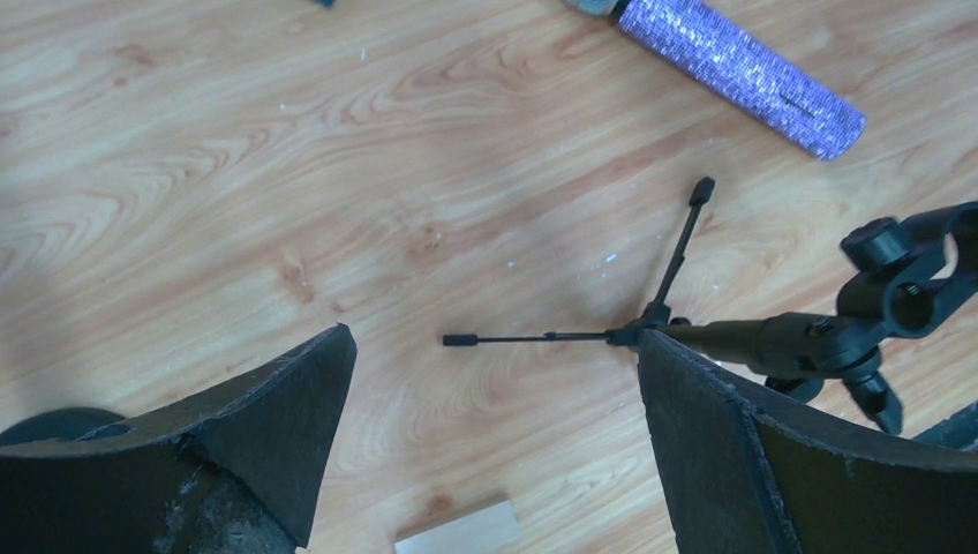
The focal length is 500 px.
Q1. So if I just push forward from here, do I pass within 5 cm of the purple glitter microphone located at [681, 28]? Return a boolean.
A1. False

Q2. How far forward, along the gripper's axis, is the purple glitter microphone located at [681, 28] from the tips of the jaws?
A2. 25.6 cm.

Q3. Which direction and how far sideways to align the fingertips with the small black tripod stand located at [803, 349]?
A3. Right 10.1 cm.

